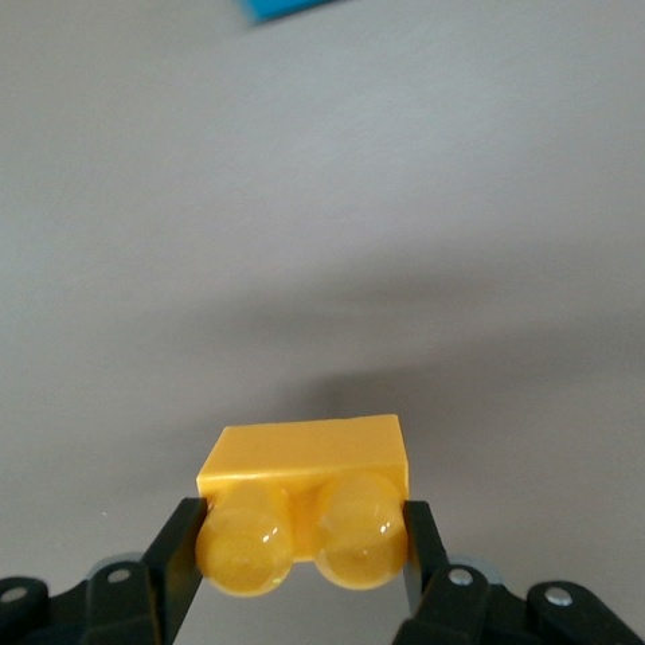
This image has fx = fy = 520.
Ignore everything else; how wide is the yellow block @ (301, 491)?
56 millimetres
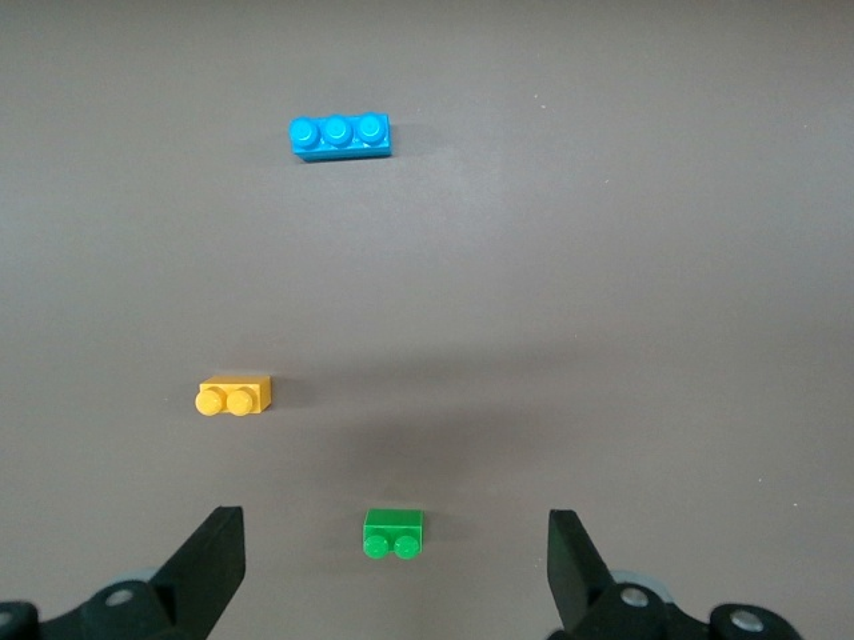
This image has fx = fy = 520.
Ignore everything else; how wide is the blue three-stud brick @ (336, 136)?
42 millimetres
